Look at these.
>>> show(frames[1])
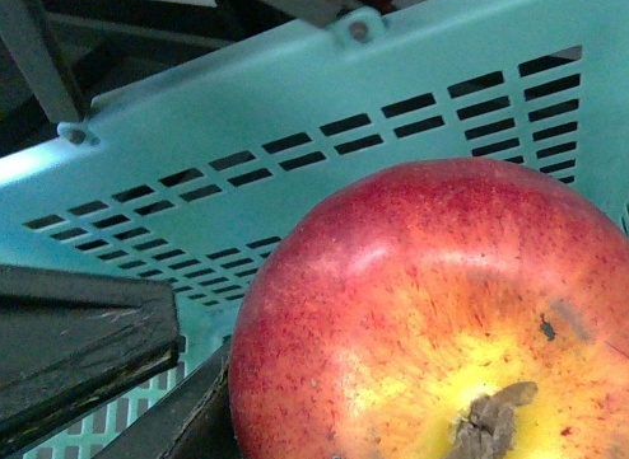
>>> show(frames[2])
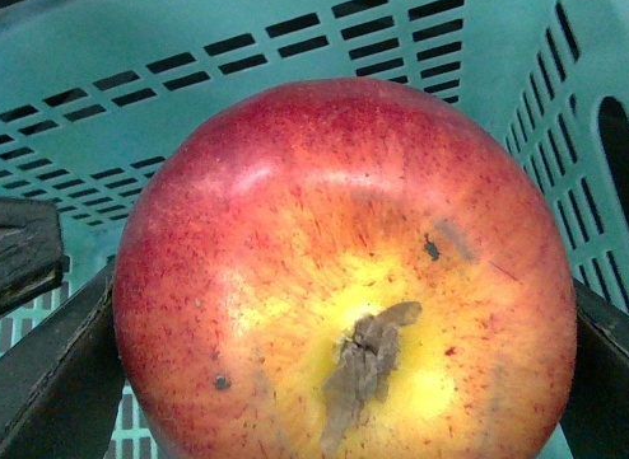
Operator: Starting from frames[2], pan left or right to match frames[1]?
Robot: left
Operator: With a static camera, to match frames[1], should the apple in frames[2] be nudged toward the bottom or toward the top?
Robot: toward the bottom
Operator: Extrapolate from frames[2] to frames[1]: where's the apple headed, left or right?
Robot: right
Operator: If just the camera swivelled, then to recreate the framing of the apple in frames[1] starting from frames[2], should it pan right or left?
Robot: left
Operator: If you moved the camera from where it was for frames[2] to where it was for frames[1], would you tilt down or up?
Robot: up
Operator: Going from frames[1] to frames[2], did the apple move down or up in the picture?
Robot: up
